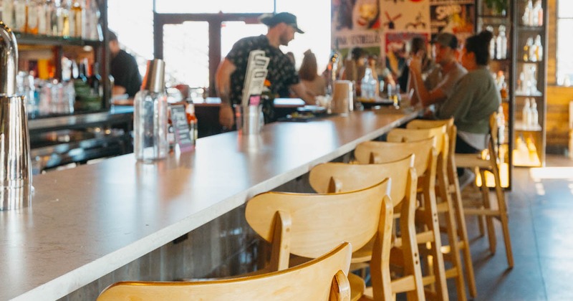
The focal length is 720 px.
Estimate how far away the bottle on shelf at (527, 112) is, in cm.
857.8
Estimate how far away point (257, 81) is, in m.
3.46
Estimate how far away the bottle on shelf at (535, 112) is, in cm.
844.5
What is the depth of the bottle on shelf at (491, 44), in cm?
759.8
